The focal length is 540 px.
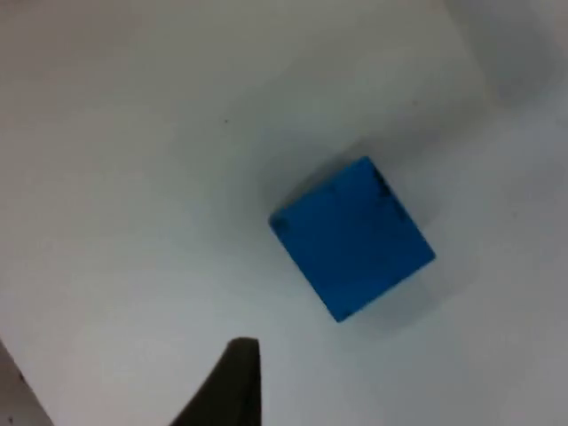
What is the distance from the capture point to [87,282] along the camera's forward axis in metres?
0.262

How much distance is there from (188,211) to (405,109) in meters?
0.116

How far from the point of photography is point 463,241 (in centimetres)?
26.6

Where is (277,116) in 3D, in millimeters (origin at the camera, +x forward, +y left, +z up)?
(261, 3, 54)

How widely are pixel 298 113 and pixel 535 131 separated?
11.5 cm

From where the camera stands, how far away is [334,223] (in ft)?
0.712

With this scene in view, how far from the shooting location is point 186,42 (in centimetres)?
25.9

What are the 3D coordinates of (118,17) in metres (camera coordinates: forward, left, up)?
(0.258, 0.078, 0.100)

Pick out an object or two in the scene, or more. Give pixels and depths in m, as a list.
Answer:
- large blue block [352, 238]: 0.217 m

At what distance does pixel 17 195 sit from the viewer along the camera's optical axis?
25.9 cm

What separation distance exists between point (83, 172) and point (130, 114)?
0.036 meters

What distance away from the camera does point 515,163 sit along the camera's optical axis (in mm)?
265

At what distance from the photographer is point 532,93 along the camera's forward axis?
26.4cm

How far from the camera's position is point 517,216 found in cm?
26.6

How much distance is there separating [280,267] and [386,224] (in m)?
0.066
